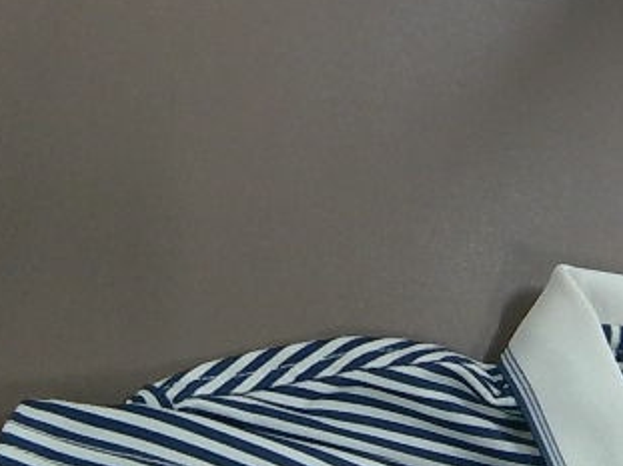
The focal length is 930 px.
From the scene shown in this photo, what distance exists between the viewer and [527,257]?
1.087ft

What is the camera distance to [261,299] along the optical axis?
0.299 meters

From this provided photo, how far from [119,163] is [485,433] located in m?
0.144

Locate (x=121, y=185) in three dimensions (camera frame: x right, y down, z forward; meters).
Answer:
(-0.061, -0.015, 0.297)

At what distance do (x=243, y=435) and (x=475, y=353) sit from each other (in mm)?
87

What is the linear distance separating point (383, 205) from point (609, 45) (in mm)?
125

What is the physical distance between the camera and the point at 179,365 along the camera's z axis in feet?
0.938

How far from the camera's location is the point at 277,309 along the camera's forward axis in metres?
0.300

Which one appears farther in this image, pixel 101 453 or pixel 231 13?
pixel 231 13

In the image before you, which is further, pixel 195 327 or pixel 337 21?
pixel 337 21

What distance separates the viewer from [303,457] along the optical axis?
10.95 inches

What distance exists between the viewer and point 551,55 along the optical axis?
1.188 feet

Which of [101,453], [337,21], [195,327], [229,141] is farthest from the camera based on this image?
[337,21]

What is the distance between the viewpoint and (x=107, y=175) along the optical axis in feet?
0.973

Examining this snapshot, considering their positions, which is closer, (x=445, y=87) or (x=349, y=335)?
(x=349, y=335)

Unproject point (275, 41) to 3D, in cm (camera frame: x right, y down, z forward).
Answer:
(-1.3, -6.9, 32.9)

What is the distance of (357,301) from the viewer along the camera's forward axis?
30.8cm

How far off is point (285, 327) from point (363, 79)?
9.7 cm

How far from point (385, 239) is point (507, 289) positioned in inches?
1.81

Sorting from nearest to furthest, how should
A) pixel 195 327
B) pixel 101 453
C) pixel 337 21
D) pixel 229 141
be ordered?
pixel 101 453 < pixel 195 327 < pixel 229 141 < pixel 337 21

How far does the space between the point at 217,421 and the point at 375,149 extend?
0.110 meters

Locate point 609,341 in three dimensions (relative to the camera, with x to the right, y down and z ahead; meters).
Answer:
(0.100, 0.036, 0.320)

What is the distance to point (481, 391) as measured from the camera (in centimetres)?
29.9
